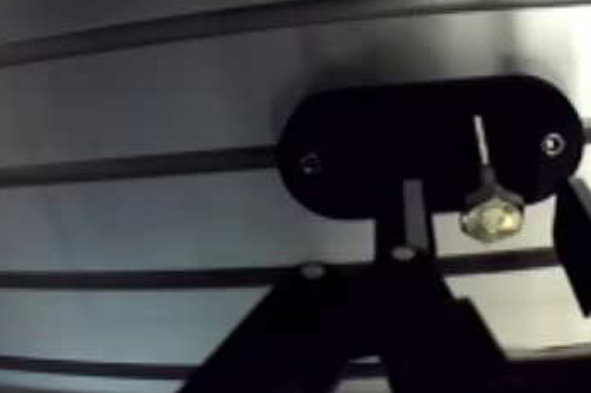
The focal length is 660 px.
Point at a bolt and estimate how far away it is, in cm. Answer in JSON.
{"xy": [491, 222], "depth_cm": 18.0}
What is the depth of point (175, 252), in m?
0.248
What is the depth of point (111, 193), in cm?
24.0
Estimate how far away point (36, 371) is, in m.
0.280
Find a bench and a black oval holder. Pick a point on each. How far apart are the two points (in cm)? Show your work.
Bench: pixel (340, 36), depth ≈ 21.6 cm
Black oval holder: pixel (357, 139), depth ≈ 21.7 cm
Difference in the image plane ≈ 3.4 cm
Depth difference = 21.7 - 21.6 = 0.1 cm
Straight-line distance = sqrt(difference in the image plane^2 + depth difference^2) = sqrt(3.4^2 + 0.1^2) = 3.4 cm
